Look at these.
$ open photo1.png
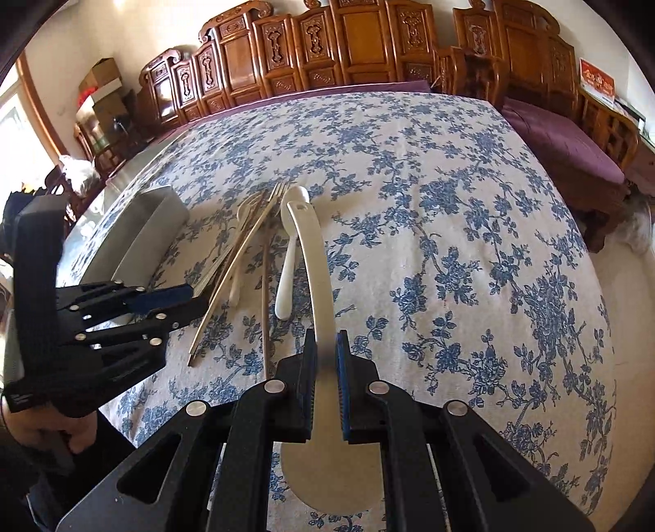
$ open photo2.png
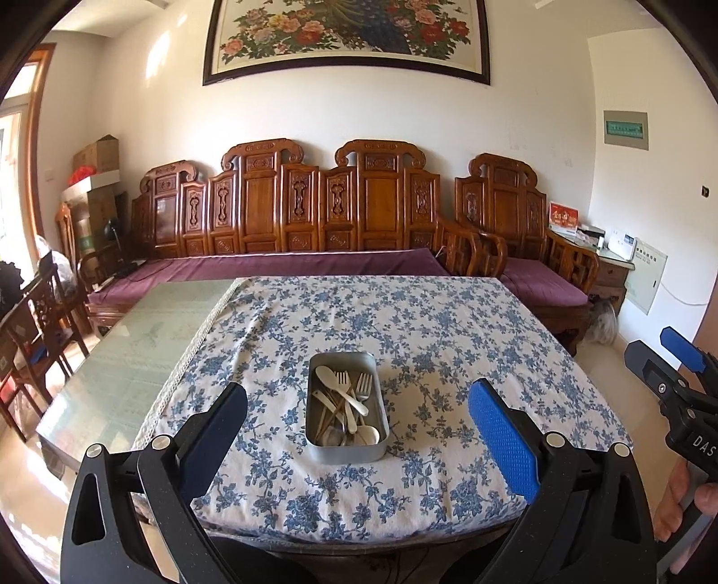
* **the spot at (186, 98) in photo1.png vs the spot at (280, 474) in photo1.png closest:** the spot at (280, 474) in photo1.png
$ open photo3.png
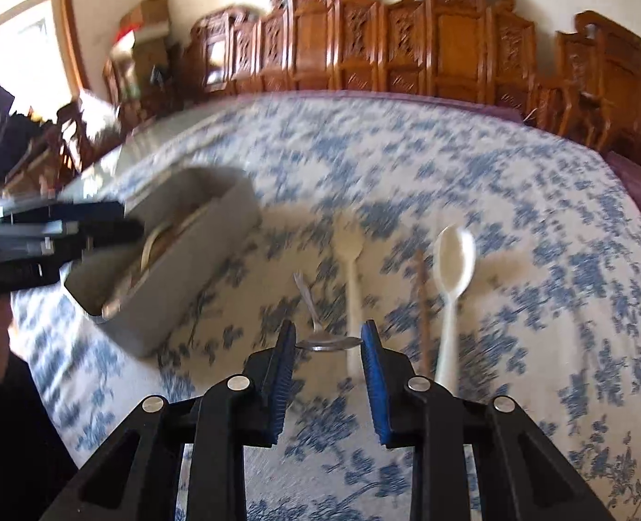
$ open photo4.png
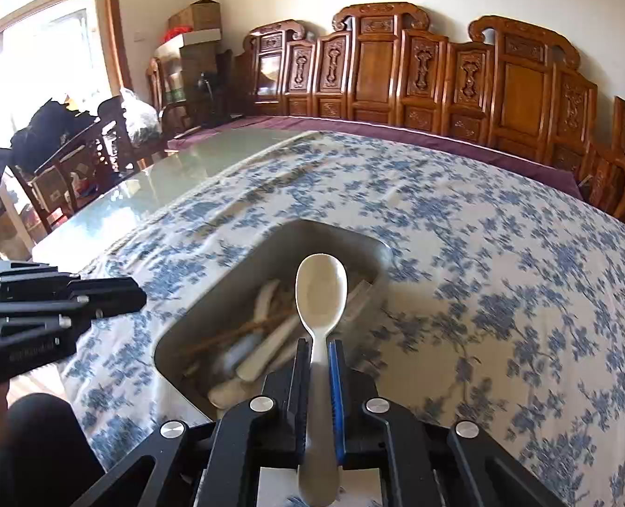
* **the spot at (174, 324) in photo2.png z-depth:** 673 mm
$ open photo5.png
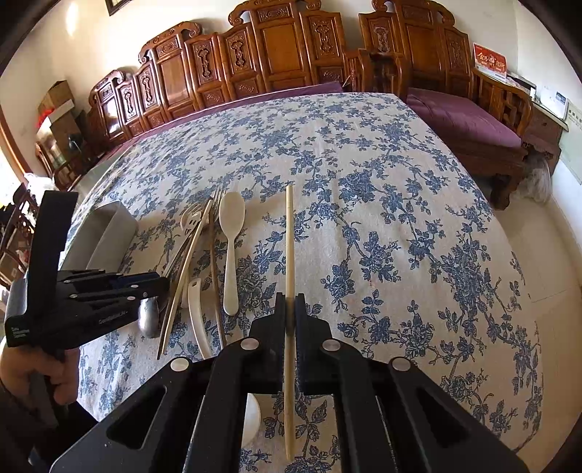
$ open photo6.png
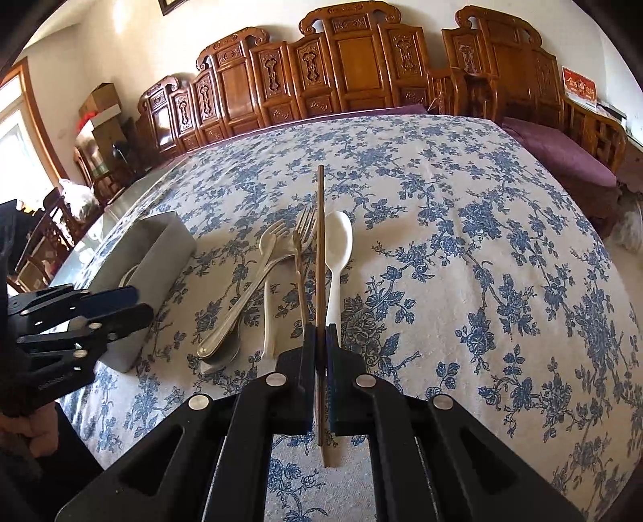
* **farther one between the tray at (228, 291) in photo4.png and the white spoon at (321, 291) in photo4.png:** the tray
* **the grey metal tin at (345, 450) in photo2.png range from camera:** 349 mm
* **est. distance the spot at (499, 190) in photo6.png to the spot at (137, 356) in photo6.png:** 475 mm
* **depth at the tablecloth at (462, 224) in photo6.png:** 223 mm
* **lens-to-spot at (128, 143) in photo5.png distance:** 1199 mm
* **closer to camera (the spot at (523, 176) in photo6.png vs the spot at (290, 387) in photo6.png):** the spot at (290, 387) in photo6.png
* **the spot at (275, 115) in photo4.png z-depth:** 1640 mm
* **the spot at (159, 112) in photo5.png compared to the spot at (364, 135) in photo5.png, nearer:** the spot at (364, 135) in photo5.png
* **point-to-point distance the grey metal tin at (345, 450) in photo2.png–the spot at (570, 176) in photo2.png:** 2236 mm
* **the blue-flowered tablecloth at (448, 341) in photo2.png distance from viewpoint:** 647 mm
